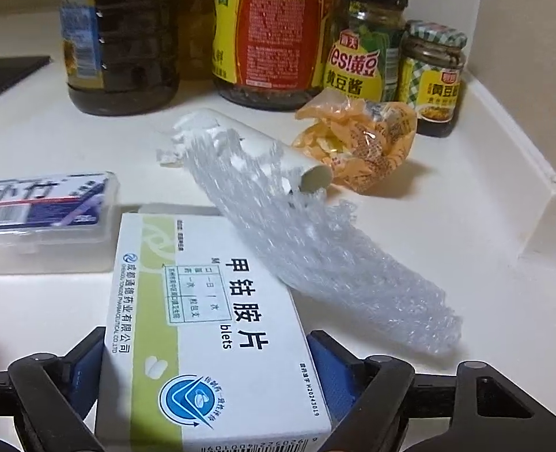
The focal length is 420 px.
Input: How far back from the lens is the spot at pixel (333, 281)?
[A] 14.9 cm
[B] 7.5 cm
Output: A
Input: what depth is the medicine box at (206, 331) at
[A] 12.7 cm
[B] 18.8 cm
Output: A
Input: What is the distance between the camera and the spot at pixel (287, 266)?
[A] 33.3 cm
[B] 71.4 cm
[C] 15.5 cm
Output: C
Input: What's nearer the camera in this picture, the spot at pixel (32, 68) or the spot at pixel (255, 341)?
[A] the spot at pixel (32, 68)
[B] the spot at pixel (255, 341)
Output: B
